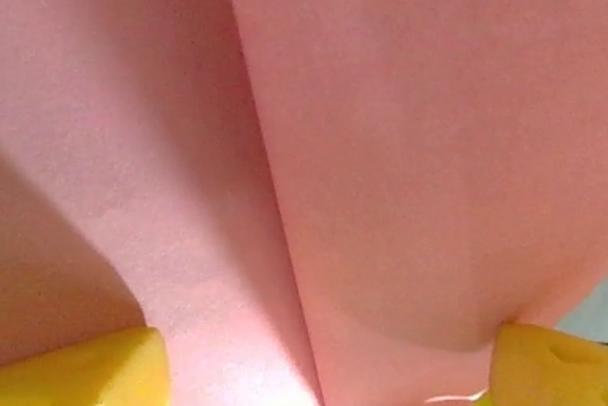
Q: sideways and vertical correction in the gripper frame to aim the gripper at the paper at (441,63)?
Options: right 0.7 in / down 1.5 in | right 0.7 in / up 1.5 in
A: right 0.7 in / up 1.5 in
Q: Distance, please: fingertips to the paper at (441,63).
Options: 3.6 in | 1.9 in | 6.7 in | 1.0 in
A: 1.9 in
